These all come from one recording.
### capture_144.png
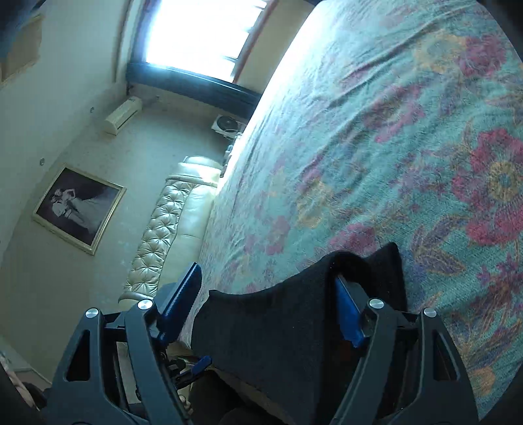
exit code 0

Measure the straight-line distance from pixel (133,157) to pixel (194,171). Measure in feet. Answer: 3.4
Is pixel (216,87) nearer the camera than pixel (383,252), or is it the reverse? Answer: pixel (383,252)
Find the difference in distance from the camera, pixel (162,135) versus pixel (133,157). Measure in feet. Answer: 1.3
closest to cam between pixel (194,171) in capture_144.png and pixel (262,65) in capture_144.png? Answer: pixel (194,171) in capture_144.png
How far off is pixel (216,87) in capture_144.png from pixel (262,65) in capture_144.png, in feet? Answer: 2.7
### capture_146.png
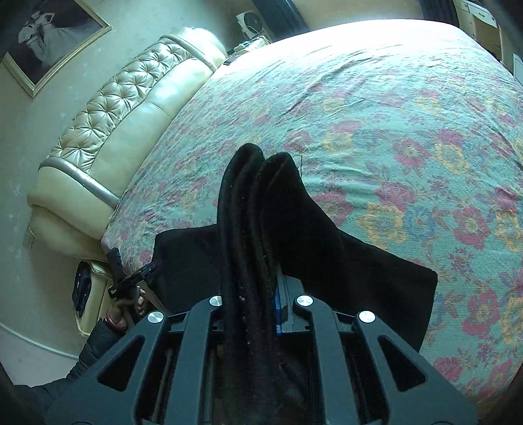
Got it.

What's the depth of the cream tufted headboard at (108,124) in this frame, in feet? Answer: 2.9
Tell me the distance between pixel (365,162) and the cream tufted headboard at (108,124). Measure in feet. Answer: 4.5
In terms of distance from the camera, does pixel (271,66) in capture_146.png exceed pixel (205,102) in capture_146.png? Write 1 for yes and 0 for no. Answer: 0
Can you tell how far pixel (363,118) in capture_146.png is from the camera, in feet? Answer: 1.3
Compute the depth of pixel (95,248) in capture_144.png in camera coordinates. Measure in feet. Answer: 5.1
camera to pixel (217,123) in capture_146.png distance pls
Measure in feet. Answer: 2.5
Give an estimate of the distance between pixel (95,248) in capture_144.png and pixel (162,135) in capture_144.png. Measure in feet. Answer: 6.4
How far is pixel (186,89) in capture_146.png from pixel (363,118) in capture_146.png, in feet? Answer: 4.4
